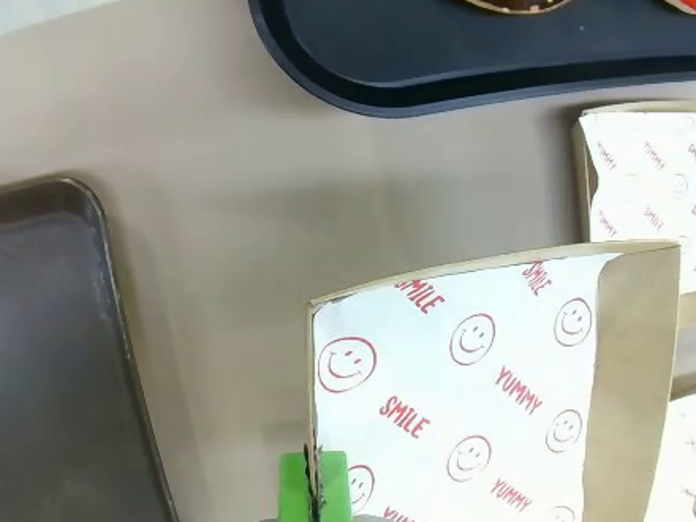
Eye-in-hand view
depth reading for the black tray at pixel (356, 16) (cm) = 32.8
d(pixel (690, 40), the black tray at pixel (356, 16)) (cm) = 24.7
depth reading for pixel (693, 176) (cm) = 36.4
